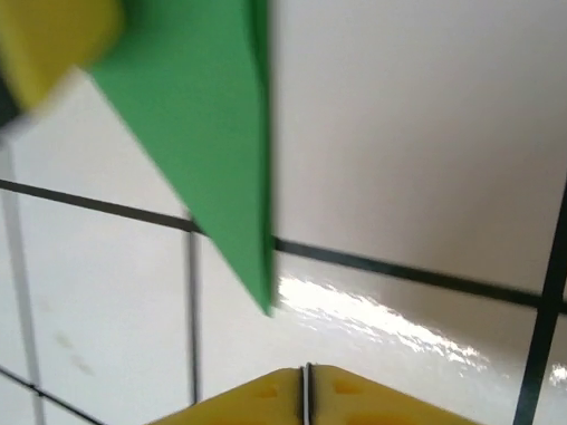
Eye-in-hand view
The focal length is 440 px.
Which one is more in the foreground, the spot at pixel <522, 152> or the spot at pixel <51, 329>?
A) the spot at pixel <51, 329> B) the spot at pixel <522, 152>
B) the spot at pixel <522, 152>

between the spot at pixel <161, 84> and the spot at pixel <436, 196> which is further from camera
A) the spot at pixel <161, 84> B) the spot at pixel <436, 196>
A) the spot at pixel <161, 84>

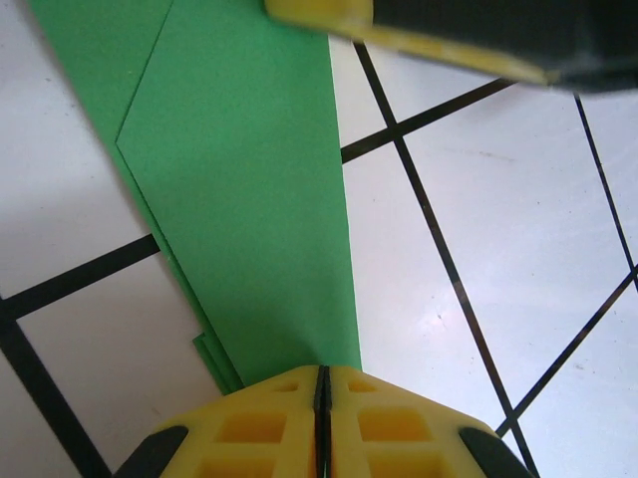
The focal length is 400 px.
Which one is more in the foreground, the spot at pixel <82, 441> or the spot at pixel <569, 440>?
A) the spot at pixel <82, 441> B) the spot at pixel <569, 440>
A) the spot at pixel <82, 441>

between the spot at pixel <298, 79> and the spot at pixel <126, 453> which is further from camera
A) the spot at pixel <298, 79> B) the spot at pixel <126, 453>
A) the spot at pixel <298, 79>

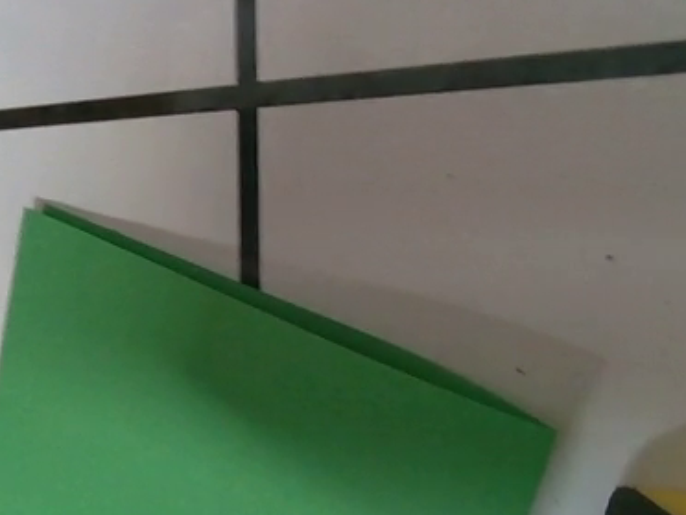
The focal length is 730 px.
Which one is more in the foreground, the spot at pixel <631, 261> or the spot at pixel <26, 436>?
A) the spot at pixel <26, 436> B) the spot at pixel <631, 261>
B) the spot at pixel <631, 261>

between the spot at pixel <528, 69> and the spot at pixel <21, 224> which is further from camera
A) the spot at pixel <528, 69> B) the spot at pixel <21, 224>
B) the spot at pixel <21, 224>

